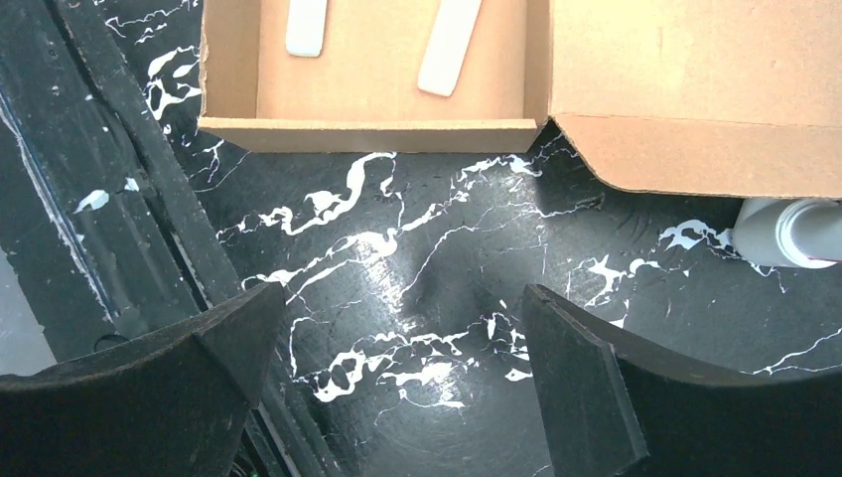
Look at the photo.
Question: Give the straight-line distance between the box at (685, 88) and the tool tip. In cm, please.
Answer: 17.3

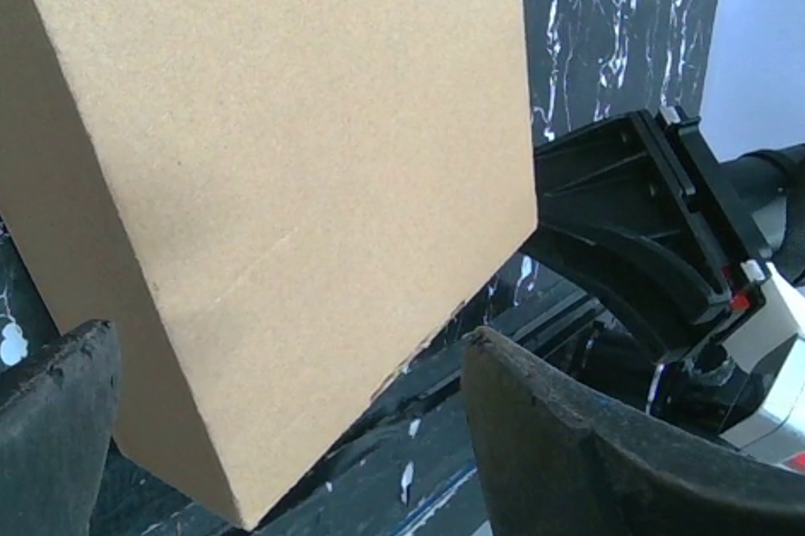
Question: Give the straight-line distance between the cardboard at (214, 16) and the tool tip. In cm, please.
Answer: 7.4

